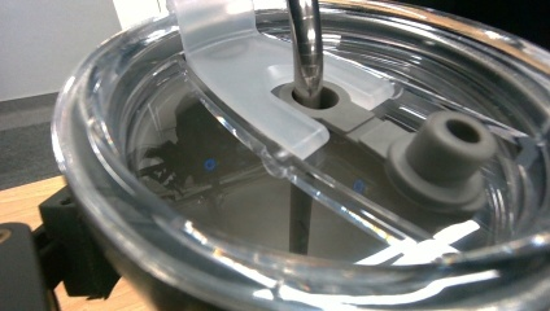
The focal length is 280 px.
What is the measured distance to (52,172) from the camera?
114.9 centimetres

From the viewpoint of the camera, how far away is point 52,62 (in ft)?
4.563

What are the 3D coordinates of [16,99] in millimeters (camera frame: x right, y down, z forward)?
(-1338, -293, 1444)

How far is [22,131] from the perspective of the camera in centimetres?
130.9

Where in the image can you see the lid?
(260, 195)

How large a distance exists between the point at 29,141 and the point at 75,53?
1.596 ft

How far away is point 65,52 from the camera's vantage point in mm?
1385

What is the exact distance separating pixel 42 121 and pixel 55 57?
32.1 centimetres

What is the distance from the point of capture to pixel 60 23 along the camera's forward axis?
4.256ft

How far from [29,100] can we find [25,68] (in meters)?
0.195

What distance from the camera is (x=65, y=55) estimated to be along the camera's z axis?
4.562 ft

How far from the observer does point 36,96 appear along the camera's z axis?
1472 mm

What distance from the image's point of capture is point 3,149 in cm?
122.2

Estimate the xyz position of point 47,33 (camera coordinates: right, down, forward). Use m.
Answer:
(-1.060, -0.572, 1.300)

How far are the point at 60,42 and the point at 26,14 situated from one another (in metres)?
0.146
